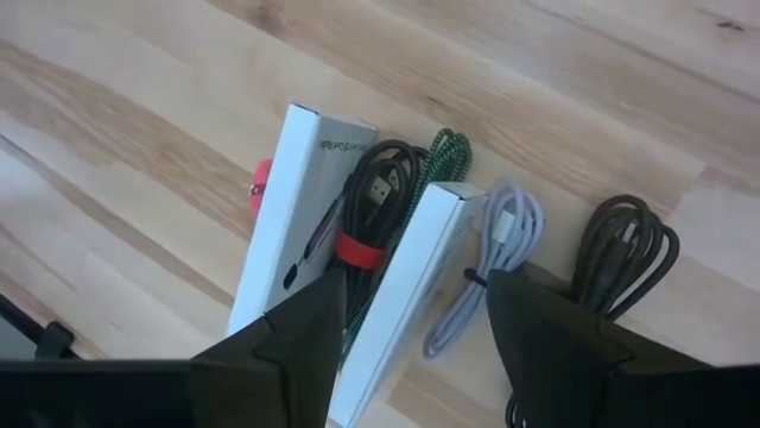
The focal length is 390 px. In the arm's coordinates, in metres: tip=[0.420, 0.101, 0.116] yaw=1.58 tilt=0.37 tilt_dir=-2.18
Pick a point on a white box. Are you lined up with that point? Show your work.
White box: pixel (449, 206)
Where the gripper would land: (442, 248)
Error right in the image ≈ 0.002 m
Error up in the image ≈ 0.017 m
Image right, in the arm's axes = (cos(yaw), sin(yaw)) = (cos(1.58), sin(1.58)) = (-0.009, 1.000)
Image up, in the arm's axes = (-sin(yaw), cos(yaw)) = (-1.000, -0.009)
Move = error right × image right + error up × image up = 0.002 × (-0.009, 1.000) + 0.017 × (-1.000, -0.009) = (-0.017, 0.002) m
New position = tip + move = (0.420, 0.101) + (-0.017, 0.002) = (0.403, 0.103) m
Length of the move = √((-0.017)² + 0.002²) = 0.017 m
Lined up (within 0.02 m)? 0.017 < 0.02, so yes
